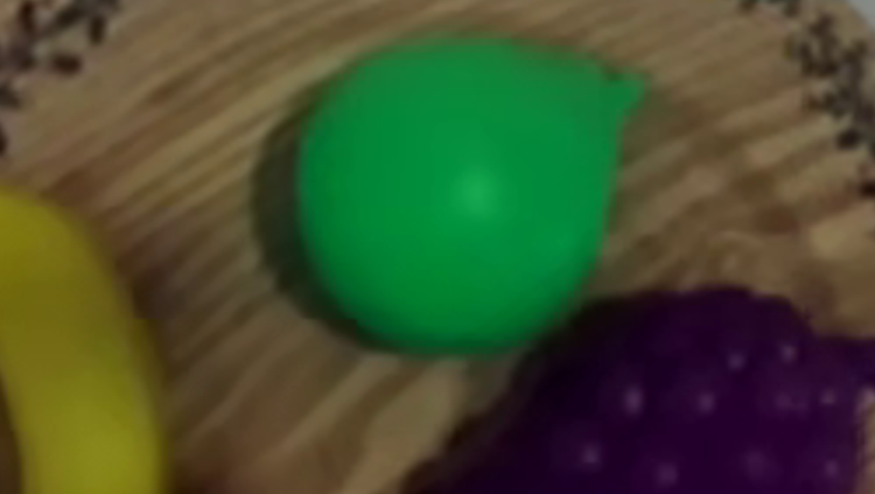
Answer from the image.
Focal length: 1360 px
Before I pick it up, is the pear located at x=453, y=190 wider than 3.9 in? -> No
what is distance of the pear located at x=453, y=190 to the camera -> About 10.8 in
